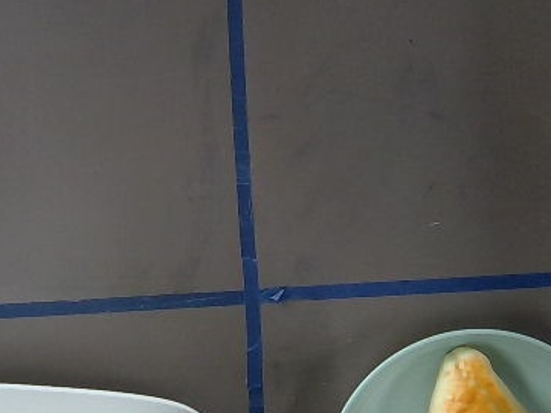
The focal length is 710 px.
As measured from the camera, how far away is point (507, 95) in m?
0.486

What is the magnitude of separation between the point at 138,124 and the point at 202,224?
0.263ft

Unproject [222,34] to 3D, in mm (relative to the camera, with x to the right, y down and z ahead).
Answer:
(-36, -115, 476)

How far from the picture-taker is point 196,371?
1.557 feet

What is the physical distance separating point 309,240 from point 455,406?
0.141 m

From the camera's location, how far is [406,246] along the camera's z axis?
0.483m

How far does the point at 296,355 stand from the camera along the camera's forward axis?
479 millimetres

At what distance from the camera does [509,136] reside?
1.595ft

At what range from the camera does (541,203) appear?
48.7cm

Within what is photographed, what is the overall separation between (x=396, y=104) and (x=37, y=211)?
0.252 m

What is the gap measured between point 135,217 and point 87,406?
12.8 cm

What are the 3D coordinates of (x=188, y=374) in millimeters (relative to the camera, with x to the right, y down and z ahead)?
(-59, 115, 474)

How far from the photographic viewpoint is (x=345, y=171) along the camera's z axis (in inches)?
18.91

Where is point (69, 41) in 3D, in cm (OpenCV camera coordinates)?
(-13.8, -11.0, 47.0)

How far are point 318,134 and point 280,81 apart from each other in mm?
44

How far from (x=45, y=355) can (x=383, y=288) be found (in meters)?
0.235

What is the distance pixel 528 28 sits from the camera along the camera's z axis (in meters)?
0.486

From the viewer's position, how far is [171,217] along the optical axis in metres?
0.474
